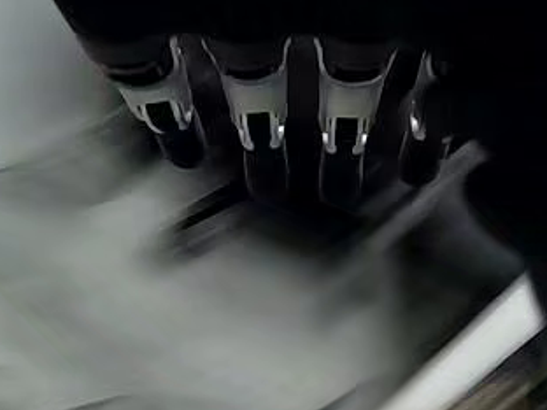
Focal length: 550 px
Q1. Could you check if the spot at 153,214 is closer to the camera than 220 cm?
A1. yes

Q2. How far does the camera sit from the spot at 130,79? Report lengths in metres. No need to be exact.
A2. 0.12 m

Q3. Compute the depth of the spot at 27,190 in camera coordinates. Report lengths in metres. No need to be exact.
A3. 0.87 m

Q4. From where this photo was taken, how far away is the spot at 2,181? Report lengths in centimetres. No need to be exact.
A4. 87 cm

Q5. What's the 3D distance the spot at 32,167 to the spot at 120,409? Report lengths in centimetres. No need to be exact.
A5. 43 cm

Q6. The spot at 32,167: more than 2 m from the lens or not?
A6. no

